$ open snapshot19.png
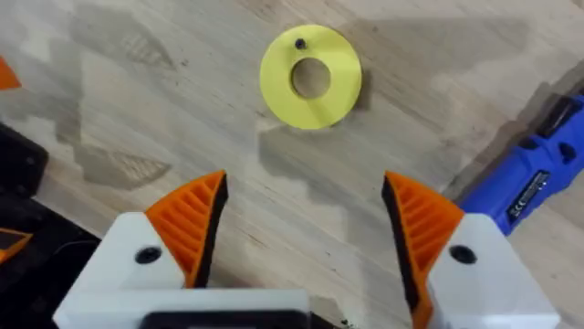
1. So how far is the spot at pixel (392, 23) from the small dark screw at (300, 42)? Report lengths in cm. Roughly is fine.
8 cm
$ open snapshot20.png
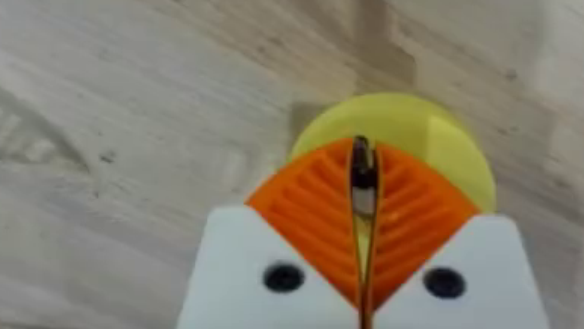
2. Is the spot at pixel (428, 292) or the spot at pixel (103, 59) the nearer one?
the spot at pixel (428, 292)
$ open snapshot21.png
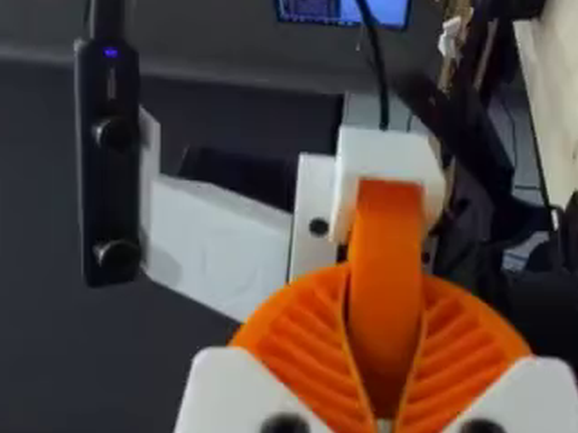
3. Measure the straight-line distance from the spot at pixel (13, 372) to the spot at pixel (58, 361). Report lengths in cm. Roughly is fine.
16 cm
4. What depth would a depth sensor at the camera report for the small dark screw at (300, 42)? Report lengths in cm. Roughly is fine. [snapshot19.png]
27 cm
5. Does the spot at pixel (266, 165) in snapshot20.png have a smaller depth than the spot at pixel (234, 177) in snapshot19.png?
yes
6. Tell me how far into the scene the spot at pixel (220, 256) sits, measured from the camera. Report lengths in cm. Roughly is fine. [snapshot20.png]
15 cm
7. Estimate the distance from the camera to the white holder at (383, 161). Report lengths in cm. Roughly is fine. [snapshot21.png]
23 cm
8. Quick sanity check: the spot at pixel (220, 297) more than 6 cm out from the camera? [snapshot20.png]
yes
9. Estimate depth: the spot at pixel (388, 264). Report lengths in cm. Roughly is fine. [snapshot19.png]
36 cm
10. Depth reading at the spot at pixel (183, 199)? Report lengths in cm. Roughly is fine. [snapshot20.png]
26 cm
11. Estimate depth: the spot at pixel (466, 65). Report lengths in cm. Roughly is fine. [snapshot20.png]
21 cm
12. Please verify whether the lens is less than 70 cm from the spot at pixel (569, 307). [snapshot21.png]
yes
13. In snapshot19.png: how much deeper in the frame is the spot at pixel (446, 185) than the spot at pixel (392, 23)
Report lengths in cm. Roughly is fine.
4 cm
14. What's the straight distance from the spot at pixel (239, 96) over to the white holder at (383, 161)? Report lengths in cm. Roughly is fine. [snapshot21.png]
340 cm
